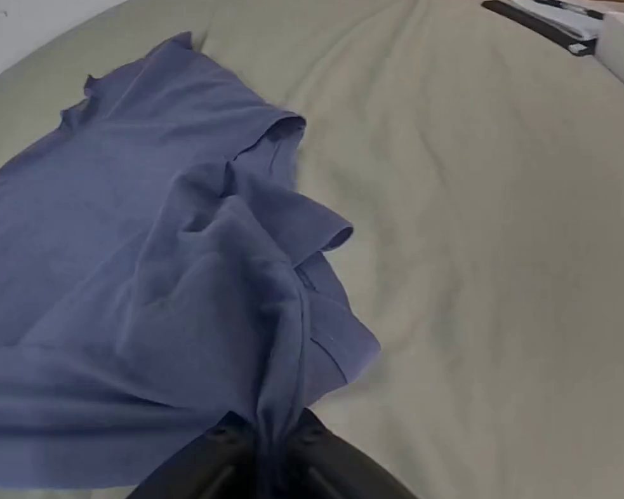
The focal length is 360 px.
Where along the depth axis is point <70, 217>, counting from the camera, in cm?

25.0 centimeters.

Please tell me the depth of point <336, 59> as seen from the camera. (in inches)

13.2 inches.

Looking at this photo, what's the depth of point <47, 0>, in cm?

62.8 centimeters.

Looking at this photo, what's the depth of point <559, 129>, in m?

0.254 meters.

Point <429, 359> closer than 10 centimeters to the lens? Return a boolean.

False

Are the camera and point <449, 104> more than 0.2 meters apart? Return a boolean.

True

